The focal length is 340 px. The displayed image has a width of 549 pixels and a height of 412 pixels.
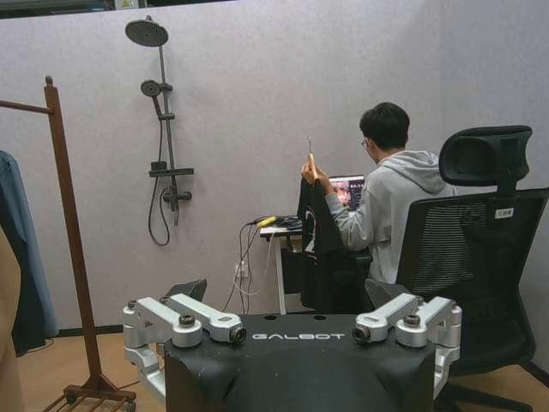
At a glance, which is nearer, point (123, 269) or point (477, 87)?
point (477, 87)

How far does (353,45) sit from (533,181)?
135.2 centimetres

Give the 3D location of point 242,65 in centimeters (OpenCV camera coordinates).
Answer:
(-19.1, -94.7, 222.8)

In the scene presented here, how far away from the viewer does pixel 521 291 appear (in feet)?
5.275

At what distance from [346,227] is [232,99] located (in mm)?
1344

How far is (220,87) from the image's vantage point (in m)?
2.244

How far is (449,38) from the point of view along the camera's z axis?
6.856 feet

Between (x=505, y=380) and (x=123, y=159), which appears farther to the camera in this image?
(x=123, y=159)

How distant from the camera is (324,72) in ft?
7.316

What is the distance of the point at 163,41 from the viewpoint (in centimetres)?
194.1

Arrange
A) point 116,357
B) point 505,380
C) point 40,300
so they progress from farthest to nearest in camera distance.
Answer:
point 116,357 → point 505,380 → point 40,300

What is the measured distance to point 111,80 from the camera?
2244 millimetres

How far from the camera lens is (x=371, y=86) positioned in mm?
2239

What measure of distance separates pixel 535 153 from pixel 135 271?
2411 mm

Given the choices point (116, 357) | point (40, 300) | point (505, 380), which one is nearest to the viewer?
point (40, 300)

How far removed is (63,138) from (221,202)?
105.8 centimetres

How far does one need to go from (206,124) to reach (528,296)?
2041 mm

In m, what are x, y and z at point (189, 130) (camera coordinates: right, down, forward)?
(-0.555, -0.524, 2.276)

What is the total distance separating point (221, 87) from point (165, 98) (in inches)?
14.91

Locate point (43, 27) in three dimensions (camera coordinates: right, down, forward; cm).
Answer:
(-151.2, -119.7, 221.5)

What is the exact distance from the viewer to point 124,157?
229.6cm

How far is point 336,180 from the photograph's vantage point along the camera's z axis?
83.39 inches
